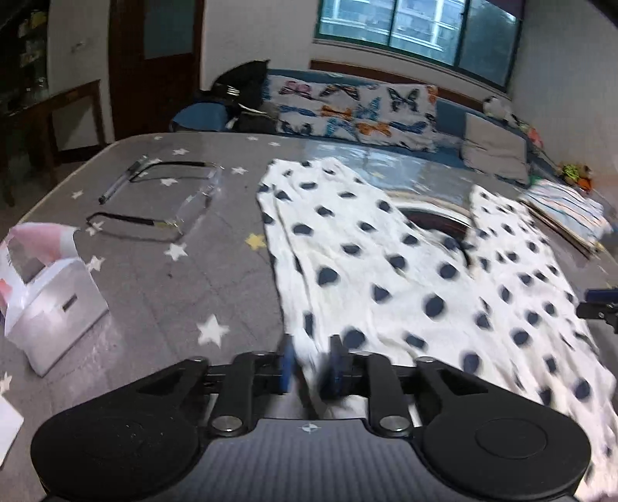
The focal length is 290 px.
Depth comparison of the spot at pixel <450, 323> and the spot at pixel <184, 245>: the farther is the spot at pixel <184, 245>.
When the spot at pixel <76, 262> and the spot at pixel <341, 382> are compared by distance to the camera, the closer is the spot at pixel <341, 382>.
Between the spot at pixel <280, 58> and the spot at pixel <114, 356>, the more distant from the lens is the spot at pixel <280, 58>.
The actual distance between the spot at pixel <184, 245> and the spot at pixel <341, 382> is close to 21.7 centimetres.
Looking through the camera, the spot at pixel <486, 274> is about 26.9 centimetres away.
